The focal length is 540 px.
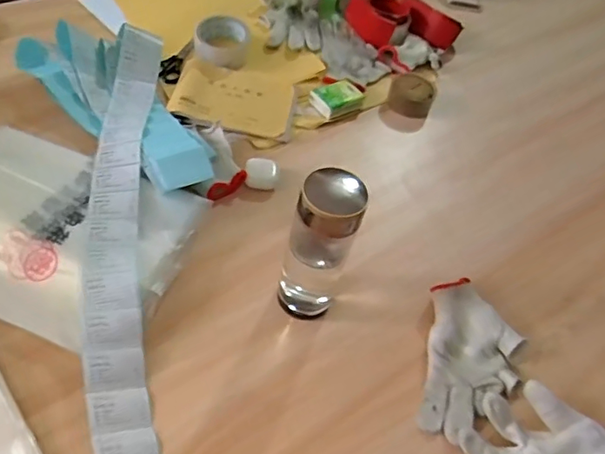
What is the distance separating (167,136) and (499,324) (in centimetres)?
47.0

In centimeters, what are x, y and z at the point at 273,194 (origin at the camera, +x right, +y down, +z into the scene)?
(-4.1, -4.5, 73.5)

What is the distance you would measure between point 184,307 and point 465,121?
55.9 centimetres

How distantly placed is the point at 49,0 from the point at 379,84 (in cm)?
60.5

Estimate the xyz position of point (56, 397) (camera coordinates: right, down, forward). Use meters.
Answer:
(-0.244, 0.168, 0.517)

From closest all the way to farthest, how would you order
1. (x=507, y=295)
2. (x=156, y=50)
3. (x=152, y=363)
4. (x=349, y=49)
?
(x=152, y=363)
(x=507, y=295)
(x=156, y=50)
(x=349, y=49)

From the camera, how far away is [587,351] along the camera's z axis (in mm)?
661

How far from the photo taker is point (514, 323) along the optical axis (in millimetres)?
669

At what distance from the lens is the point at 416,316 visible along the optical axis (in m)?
0.65

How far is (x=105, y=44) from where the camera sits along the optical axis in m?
0.81

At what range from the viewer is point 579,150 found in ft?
3.80

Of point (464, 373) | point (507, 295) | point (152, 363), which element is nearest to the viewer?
point (152, 363)

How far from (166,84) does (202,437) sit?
21.09 inches

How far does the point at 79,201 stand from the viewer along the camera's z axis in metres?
0.63

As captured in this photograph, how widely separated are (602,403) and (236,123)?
0.59 metres

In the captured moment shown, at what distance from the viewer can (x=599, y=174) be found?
42.35 inches

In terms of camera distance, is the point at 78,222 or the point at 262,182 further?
the point at 262,182

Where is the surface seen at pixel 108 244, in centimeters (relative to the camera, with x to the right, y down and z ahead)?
(-22.0, 2.0, 59.3)

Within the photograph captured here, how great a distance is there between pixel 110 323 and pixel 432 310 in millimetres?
367

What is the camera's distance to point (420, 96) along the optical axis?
0.87 meters

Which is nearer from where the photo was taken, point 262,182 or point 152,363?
point 152,363

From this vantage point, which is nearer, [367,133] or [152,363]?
[152,363]

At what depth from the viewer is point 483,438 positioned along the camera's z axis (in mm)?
554
